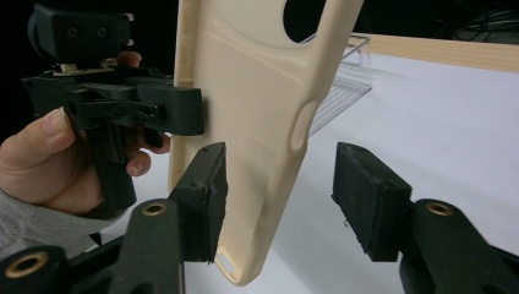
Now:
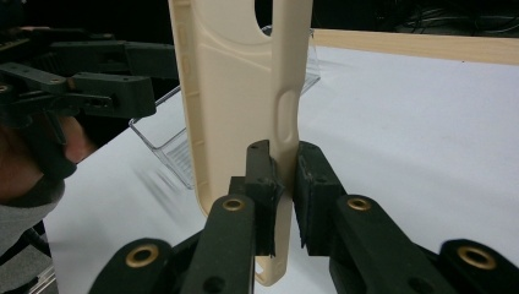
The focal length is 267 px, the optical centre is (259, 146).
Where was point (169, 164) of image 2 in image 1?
hidden
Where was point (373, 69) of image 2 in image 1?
[434, 81]
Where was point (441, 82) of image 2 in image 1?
[517, 101]
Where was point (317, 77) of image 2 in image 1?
[369, 87]
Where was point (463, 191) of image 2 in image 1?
out of view
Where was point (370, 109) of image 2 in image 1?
[428, 126]
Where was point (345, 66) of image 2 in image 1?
[401, 77]
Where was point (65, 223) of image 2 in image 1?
hidden
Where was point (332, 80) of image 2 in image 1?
[385, 91]
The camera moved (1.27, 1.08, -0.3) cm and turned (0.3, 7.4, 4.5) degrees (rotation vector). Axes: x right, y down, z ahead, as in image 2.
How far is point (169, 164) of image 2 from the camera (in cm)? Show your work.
Same point in image 1: hidden, so can't triangulate
Depth ≈ 29.8 cm
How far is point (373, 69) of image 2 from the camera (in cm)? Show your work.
Same point in image 1: (434, 81)
Lens distortion: small
With the camera's turn undone = (434, 81) rotated by (-0.3, -7.4, -4.5) degrees = (383, 76)
Shift in x = 383 - 373 = 10 px
Pixels from centre = 383 - 259 = 124 px
Depth = (focal length * move right - pixels from centre * move ahead) / shift = (267 * 1.27 - 124 * (-0.3)) / 10 = (339.09 - (-37.2)) / 10 = 376.29 / 10 = 37.6 cm
